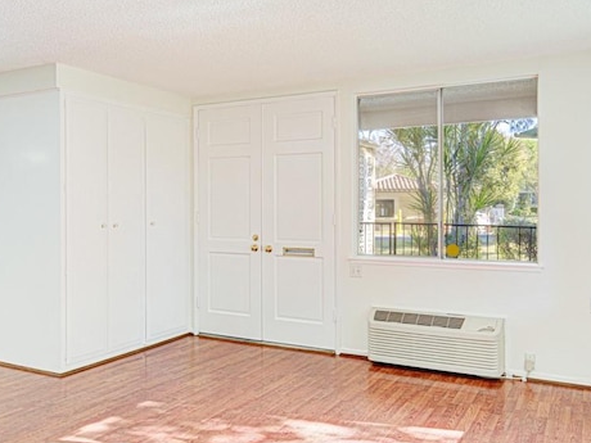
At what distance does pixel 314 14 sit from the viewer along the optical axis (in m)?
3.22

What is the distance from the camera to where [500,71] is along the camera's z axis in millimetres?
4293

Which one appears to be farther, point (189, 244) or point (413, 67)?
point (189, 244)

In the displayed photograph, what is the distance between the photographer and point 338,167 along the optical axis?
4968 mm

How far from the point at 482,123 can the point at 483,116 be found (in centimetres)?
6

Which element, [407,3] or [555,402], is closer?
[407,3]

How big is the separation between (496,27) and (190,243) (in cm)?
355

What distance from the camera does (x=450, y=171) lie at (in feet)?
14.9

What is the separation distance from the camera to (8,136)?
15.1ft

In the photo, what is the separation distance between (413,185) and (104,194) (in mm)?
2581

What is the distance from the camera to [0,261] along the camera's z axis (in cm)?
470

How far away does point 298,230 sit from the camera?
17.0ft

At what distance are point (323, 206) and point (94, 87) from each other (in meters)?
2.17

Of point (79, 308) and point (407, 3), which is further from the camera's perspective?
point (79, 308)

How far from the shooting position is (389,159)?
15.9ft

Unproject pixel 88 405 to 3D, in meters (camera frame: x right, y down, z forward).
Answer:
(-1.36, 1.21, 3.73)

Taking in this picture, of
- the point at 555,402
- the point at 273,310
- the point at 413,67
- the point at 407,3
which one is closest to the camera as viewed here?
the point at 407,3

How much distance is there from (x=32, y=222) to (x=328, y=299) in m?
2.55

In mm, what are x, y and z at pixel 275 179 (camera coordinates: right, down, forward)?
(-186, -397, 5278)

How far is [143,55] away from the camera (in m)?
4.07

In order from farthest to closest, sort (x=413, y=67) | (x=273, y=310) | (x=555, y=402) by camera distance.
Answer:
1. (x=273, y=310)
2. (x=413, y=67)
3. (x=555, y=402)

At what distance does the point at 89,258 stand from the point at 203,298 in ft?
4.67

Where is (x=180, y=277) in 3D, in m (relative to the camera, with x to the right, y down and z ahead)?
(-1.15, 0.56, 5.65)
